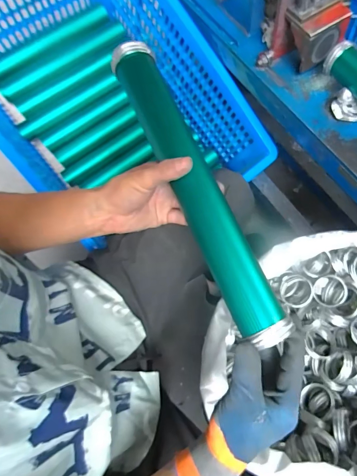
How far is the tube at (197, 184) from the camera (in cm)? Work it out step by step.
Edge pixels: (118, 46), (274, 346)
Actual size: about 38.1 cm
Size in pixels = sqrt((274 - 118)^2 + (346 - 46)^2) = 338 px
Focal length: about 320 px
Distance from the camera = focal length * actual size / size in pixels = 320 * 38.1 / 338 = 36.1 cm
